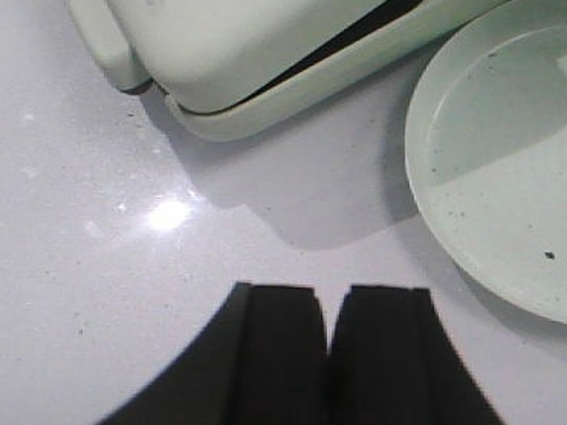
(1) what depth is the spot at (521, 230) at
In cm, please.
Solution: 35.1 cm
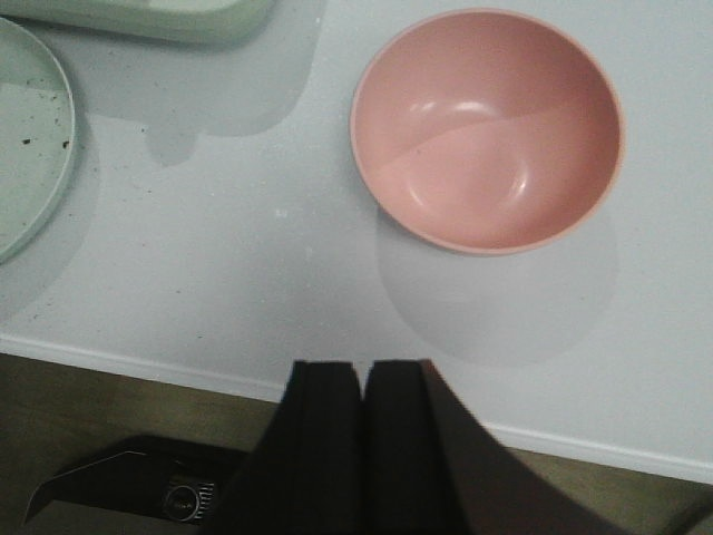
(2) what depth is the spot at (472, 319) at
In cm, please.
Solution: 31.0 cm
